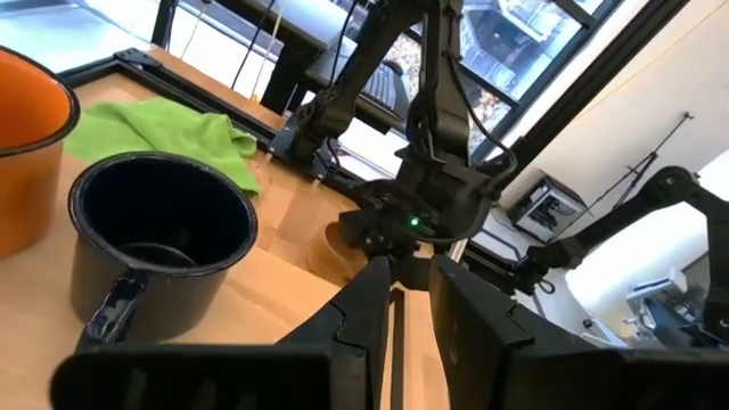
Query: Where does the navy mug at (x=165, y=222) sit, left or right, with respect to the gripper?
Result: left
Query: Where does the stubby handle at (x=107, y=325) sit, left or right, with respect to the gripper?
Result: left
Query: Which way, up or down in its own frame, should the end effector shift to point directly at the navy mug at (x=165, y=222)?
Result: down
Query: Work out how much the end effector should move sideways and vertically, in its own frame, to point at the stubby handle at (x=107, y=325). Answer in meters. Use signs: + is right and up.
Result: -0.143, -0.063
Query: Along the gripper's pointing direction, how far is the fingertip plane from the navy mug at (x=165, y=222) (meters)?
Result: 0.164
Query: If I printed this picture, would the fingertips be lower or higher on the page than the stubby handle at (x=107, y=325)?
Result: higher
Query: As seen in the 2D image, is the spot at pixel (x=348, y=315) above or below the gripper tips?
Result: below
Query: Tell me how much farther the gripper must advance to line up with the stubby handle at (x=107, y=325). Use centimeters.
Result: 5.7
